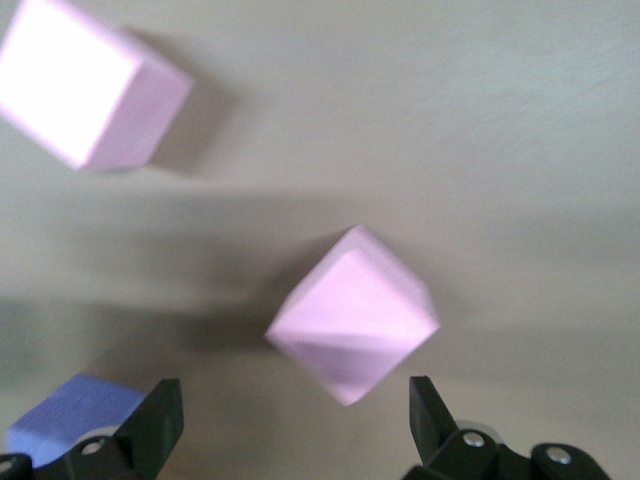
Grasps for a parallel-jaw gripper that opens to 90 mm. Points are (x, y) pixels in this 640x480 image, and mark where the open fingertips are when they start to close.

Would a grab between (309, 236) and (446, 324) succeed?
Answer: Yes

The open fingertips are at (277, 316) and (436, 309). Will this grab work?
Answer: Yes

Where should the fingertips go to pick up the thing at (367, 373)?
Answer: [[293, 257], [408, 360]]

